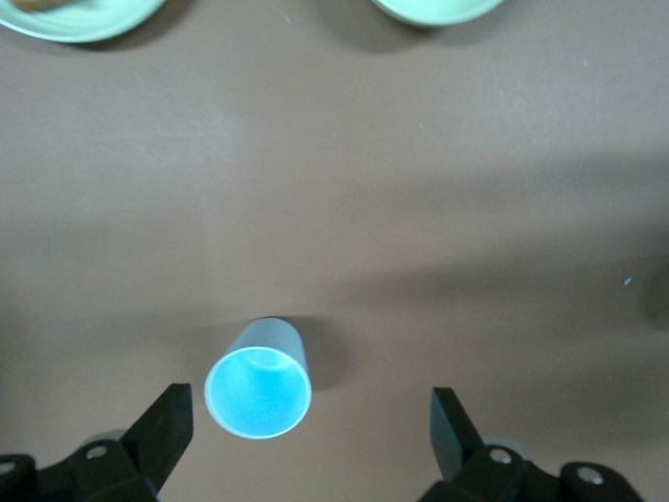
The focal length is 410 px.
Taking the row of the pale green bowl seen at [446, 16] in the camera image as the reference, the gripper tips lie below it.
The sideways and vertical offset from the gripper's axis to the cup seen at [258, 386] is 60 mm to the left and 71 mm down.
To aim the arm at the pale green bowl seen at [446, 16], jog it 88 mm to the right and 222 mm up.
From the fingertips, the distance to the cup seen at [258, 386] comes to 212 mm.
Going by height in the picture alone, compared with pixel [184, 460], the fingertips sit higher.
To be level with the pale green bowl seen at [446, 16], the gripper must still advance 144 mm.
